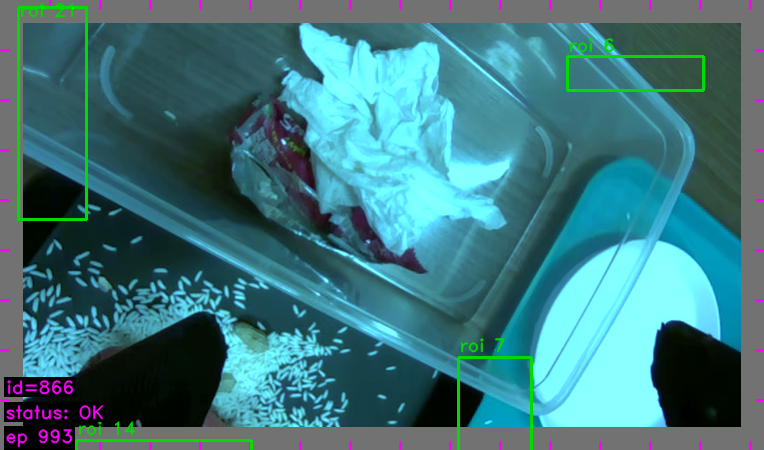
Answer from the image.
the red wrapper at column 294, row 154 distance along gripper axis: 16.3 centimeters
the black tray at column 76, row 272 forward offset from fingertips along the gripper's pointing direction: 12.3 centimeters
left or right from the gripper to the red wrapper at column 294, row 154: Left
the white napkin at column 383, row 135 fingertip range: 18.3 centimeters
